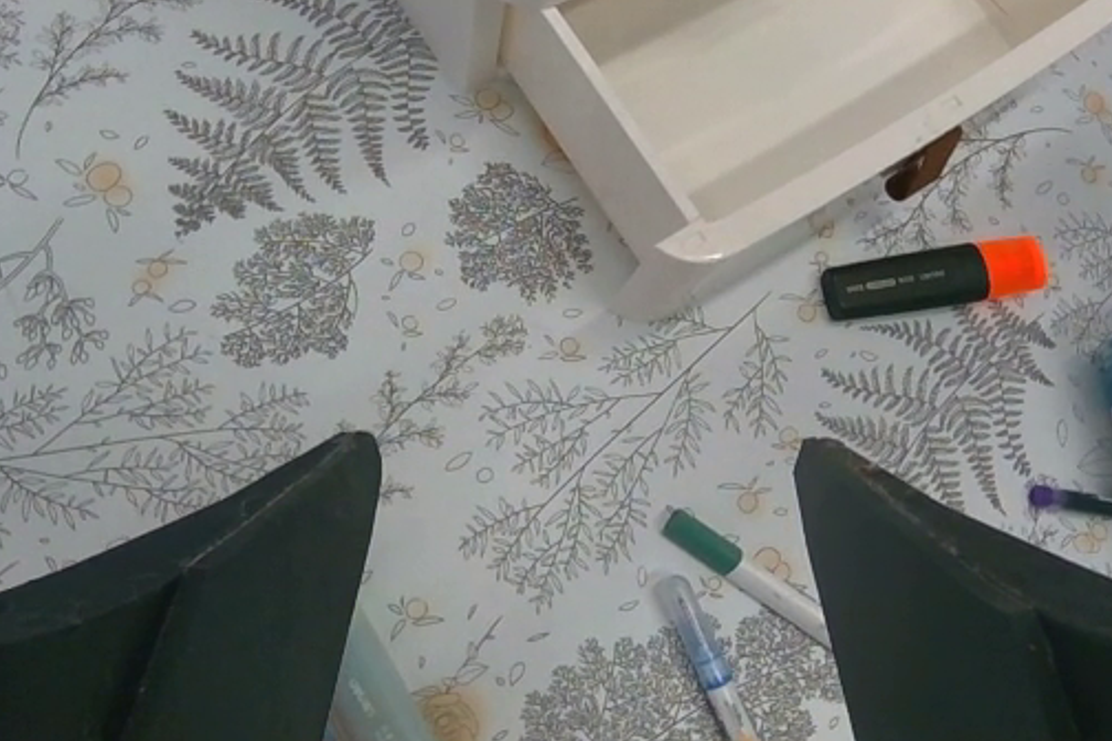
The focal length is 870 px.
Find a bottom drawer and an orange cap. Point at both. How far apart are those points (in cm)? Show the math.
Bottom drawer: at (731, 87), depth ≈ 39.6 cm
Orange cap: at (1016, 263), depth ≈ 38.8 cm
Difference across the image ≈ 15.1 cm
Depth difference = 39.6 - 38.8 = 0.8 cm
Straight-line distance = sqrt(difference across the image^2 + depth difference^2) = sqrt(15.1^2 + 0.8^2) = 15.1 cm
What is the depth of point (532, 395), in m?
0.35
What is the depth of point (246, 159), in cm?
34.6
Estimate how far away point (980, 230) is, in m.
0.41
